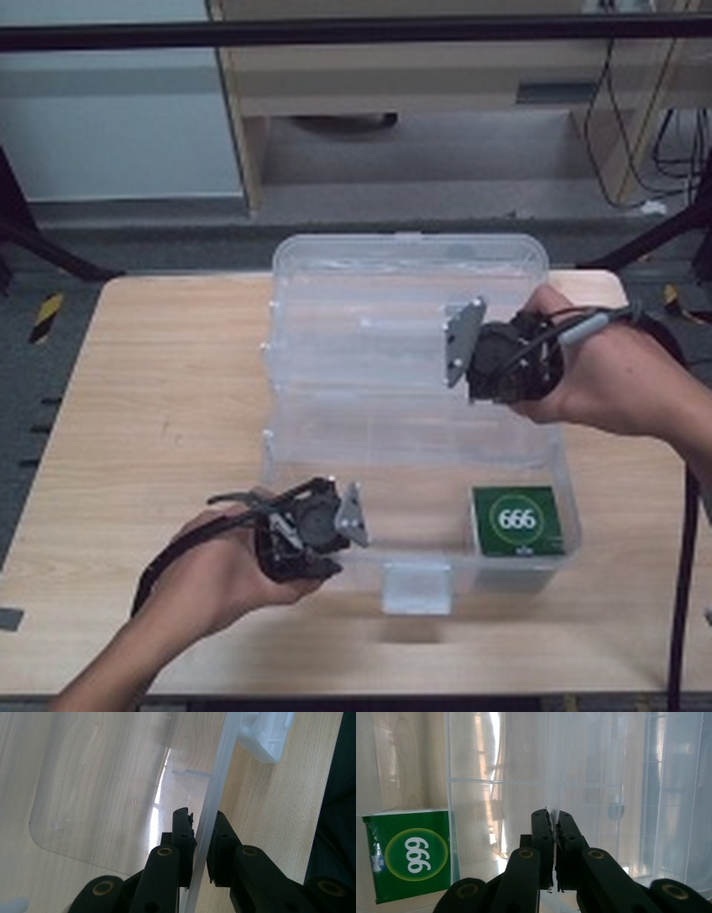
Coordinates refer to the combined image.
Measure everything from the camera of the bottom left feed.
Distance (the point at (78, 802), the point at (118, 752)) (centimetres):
6.7
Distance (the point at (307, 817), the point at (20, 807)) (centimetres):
28.9
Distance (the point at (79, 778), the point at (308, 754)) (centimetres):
22.2
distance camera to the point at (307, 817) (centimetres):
16.2
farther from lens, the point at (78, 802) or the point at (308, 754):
point at (78, 802)
